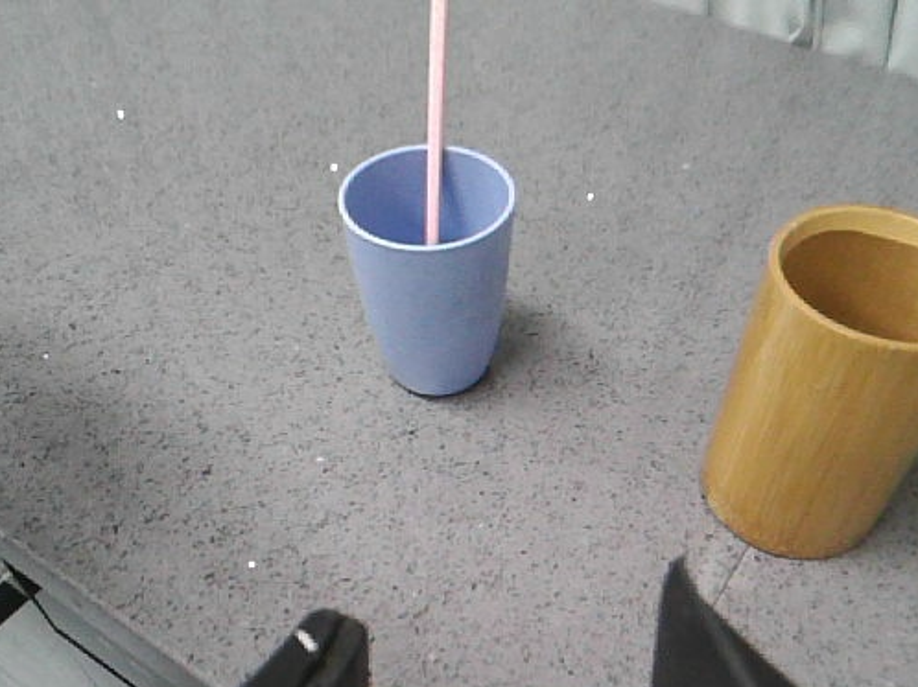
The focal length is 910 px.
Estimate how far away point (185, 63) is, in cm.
69.0
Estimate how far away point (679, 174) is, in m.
0.599
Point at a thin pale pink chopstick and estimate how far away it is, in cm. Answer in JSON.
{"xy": [434, 207], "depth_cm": 42.8}
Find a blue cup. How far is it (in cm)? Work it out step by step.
Position in the image: (434, 299)
Endpoints: (354, 270), (506, 270)
Span in the image = 506 - 354 = 152 px
Real span ≈ 6.7 cm
Distance = focal length · real span / span in the image = 910 · 6.7 / 152 = 40.1 cm
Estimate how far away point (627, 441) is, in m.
0.447
